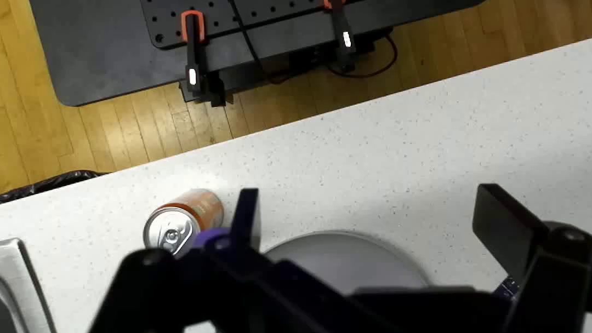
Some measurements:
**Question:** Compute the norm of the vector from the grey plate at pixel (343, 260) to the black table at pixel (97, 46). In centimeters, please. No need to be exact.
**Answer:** 42cm

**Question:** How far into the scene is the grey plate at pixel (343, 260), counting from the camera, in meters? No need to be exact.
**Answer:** 0.47m

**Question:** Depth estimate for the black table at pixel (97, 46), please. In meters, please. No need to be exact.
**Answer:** 0.52m

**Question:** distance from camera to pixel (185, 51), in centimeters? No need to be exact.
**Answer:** 53cm

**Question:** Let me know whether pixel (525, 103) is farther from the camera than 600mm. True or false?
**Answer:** false

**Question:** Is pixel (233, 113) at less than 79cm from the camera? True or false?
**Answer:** false

